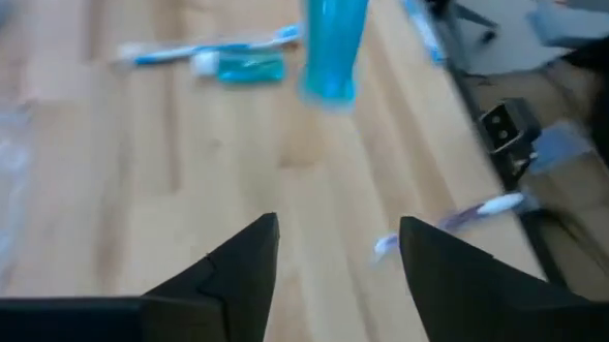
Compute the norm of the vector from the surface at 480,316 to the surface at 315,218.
23.8 cm.

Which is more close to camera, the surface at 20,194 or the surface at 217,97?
The surface at 20,194.

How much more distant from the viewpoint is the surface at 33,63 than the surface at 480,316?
25.8 cm.

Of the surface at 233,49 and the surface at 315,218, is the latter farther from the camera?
No.

